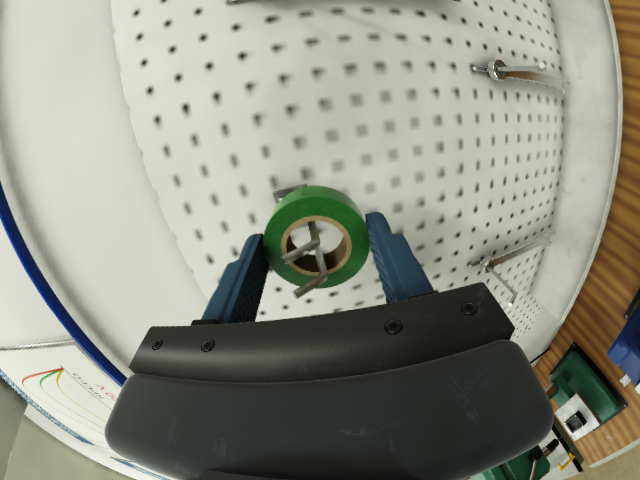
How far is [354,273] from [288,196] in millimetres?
61

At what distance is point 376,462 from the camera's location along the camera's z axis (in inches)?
1.18

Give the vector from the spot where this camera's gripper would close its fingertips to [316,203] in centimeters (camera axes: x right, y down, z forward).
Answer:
(0.1, -1.7, -2.2)

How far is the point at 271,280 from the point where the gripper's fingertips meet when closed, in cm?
10.0

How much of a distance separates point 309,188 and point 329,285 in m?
0.062

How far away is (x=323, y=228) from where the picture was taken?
21.8cm

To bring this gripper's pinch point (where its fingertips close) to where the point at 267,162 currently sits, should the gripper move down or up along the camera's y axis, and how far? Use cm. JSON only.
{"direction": "up", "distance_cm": 5.7}

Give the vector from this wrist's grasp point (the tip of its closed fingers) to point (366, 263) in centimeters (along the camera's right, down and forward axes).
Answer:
(4.8, 2.5, 9.3)

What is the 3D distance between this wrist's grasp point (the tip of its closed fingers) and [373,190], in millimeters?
86

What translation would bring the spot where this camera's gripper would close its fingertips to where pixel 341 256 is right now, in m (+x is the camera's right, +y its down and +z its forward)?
(0.015, 0.012, -0.001)

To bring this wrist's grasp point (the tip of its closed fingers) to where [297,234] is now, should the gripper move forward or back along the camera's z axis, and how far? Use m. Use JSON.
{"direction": "forward", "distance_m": 0.063}

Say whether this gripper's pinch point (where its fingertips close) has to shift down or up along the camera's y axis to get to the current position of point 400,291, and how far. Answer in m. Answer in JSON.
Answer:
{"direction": "down", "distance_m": 0.020}

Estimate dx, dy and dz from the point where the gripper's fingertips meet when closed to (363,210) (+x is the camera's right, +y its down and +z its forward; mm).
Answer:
(41, -24, 65)

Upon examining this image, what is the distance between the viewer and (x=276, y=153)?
0.181 metres

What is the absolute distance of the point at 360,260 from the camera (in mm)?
149

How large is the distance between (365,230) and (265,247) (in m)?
0.058

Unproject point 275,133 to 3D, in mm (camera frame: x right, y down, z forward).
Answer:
(-33, -79, 174)

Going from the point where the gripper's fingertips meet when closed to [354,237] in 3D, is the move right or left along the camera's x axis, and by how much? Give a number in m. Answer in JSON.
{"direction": "right", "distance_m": 0.022}

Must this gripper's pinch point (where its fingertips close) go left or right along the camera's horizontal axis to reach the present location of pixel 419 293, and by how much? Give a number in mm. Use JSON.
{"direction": "right", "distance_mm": 37}

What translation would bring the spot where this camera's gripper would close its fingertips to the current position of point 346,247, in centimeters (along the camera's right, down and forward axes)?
(1.8, 0.6, -0.9)
